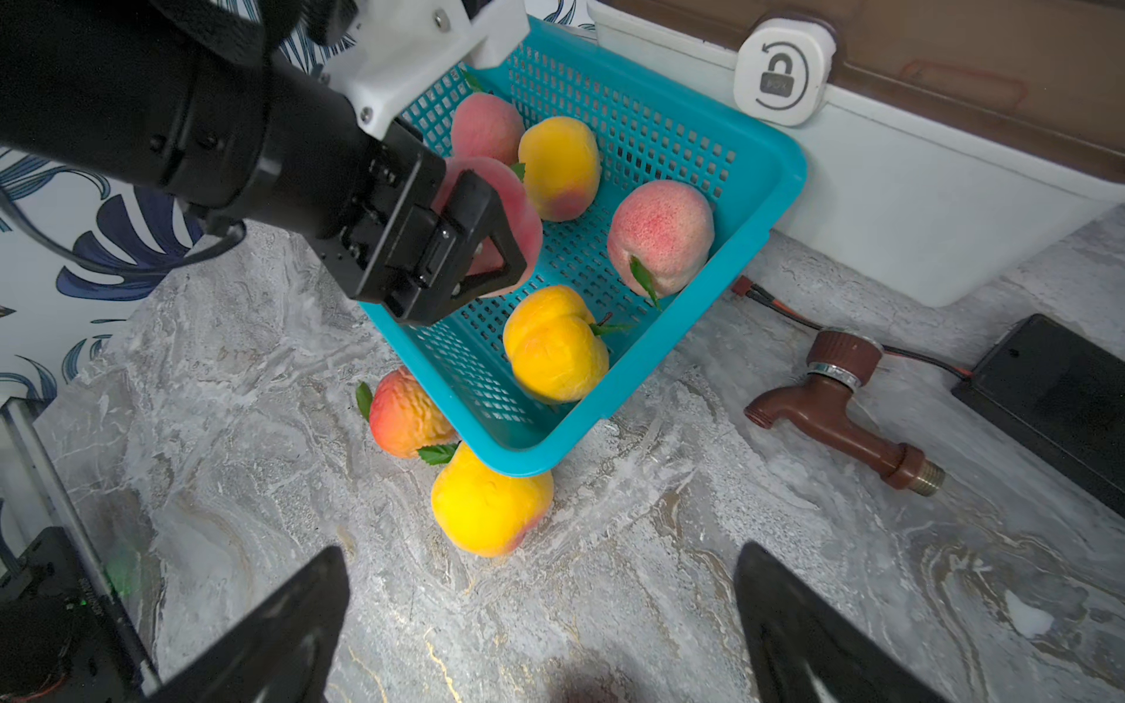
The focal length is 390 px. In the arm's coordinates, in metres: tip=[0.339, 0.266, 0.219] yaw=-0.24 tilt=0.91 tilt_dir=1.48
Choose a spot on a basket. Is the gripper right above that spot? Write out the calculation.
Basket: at (789, 168)
Spot straight below the gripper: (601, 550)
Offset right in the image ≈ 0.131 m
Offset up in the image ≈ 0.197 m
Image right, in the arm's axes = (cos(yaw), sin(yaw)) = (cos(-0.24), sin(-0.24)) = (0.971, -0.238)
Image up, in the arm's axes = (-sin(yaw), cos(yaw)) = (0.238, 0.971)
Move = offset right * image right + offset up * image up = 0.131 * (0.971, -0.238) + 0.197 * (0.238, 0.971) = (0.174, 0.160) m
New position = tip + move = (0.339, 0.266) + (0.174, 0.160) = (0.513, 0.426) m
Length of the move = sqrt(0.174^2 + 0.160^2) = 0.236 m
Lined up (within 0.02 m)? 0.236 >= 0.02, so no
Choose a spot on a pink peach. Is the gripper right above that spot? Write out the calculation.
Pink peach: at (528, 235)
Spot straight below the gripper: (601, 550)
Offset right in the image ≈ -0.027 m
Offset up in the image ≈ 0.162 m
Image right, in the arm's axes = (cos(yaw), sin(yaw)) = (cos(-0.24), sin(-0.24)) = (0.971, -0.238)
Image up, in the arm's axes = (-sin(yaw), cos(yaw)) = (0.238, 0.971)
Move = offset right * image right + offset up * image up = -0.027 * (0.971, -0.238) + 0.162 * (0.238, 0.971) = (0.012, 0.164) m
New position = tip + move = (0.339, 0.266) + (0.012, 0.164) = (0.351, 0.430) m
Length of the move = sqrt(0.012^2 + 0.164^2) = 0.164 m
Lined up (within 0.02 m)? 0.164 >= 0.02, so no
